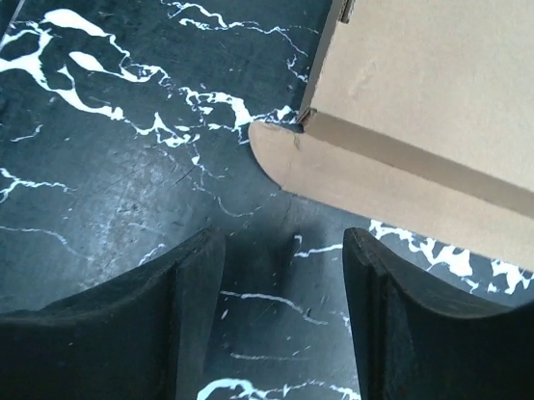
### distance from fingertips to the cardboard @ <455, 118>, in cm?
9.4 cm

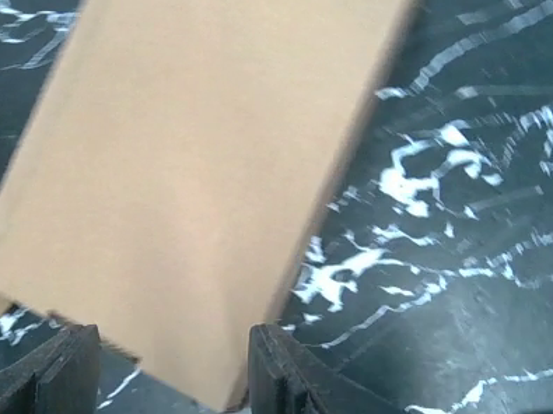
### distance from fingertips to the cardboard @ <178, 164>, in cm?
10.5 cm

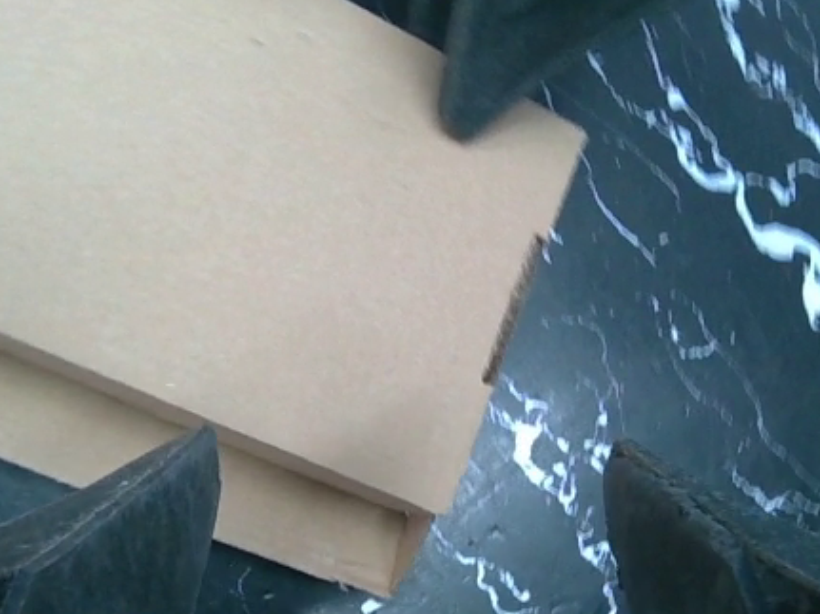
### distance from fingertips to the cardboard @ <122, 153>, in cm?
11.5 cm

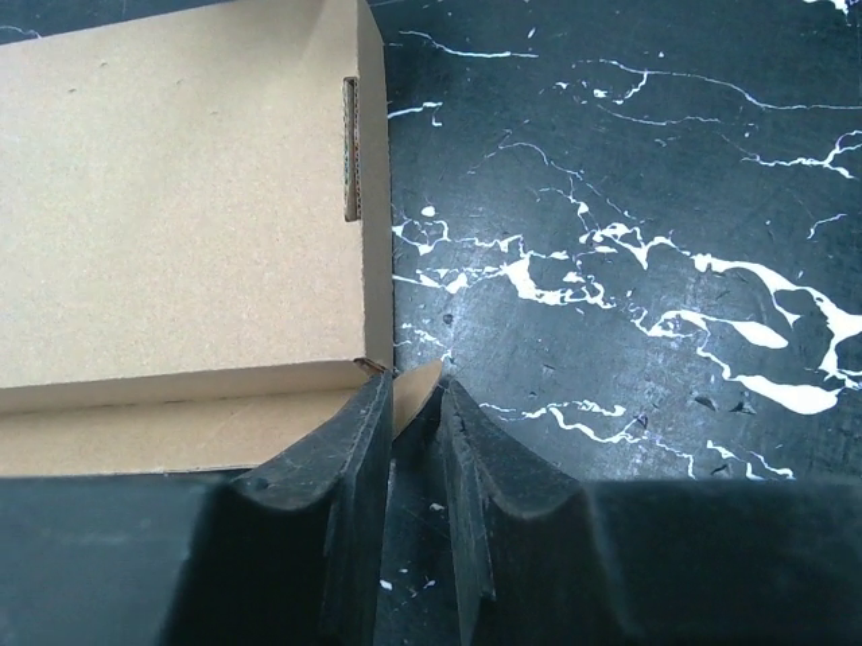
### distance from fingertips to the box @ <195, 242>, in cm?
7.9 cm

